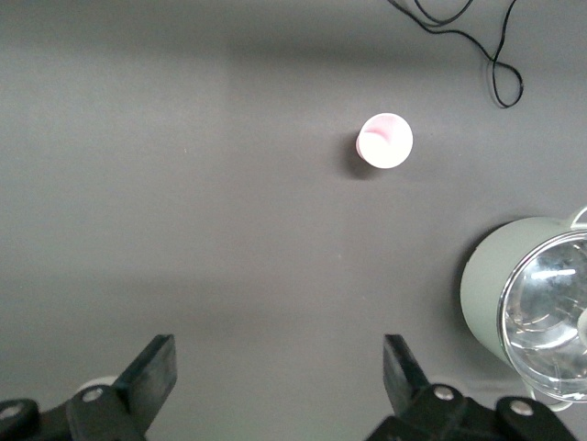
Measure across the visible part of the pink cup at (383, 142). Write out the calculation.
True size ≈ 8.0 cm
Endpoints: (373, 165), (397, 116)
Size in the image = √((397 − 373)² + (165 − 116)²) = 55 px
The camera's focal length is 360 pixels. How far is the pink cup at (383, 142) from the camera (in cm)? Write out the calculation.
Distance from the camera = focal length × true size / size in the image = 360 × 8.0 / 55 = 52.4 cm
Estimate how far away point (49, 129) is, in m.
0.571
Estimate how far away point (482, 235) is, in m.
0.602
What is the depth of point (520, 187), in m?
0.593
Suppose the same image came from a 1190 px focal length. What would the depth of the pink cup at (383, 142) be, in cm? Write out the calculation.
Distance from the camera = focal length × true size / size in the image = 1190 × 8.0 / 55 = 173.1 cm
